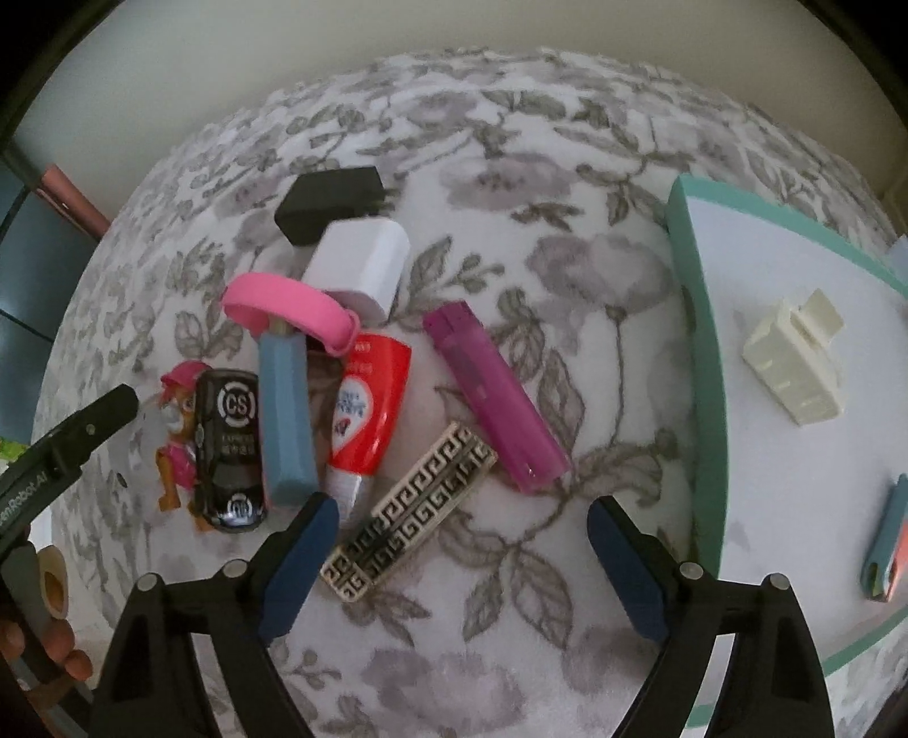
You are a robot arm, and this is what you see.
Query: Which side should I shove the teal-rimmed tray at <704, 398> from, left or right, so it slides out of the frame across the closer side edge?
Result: left
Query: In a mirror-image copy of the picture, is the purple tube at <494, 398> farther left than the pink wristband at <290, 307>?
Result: yes
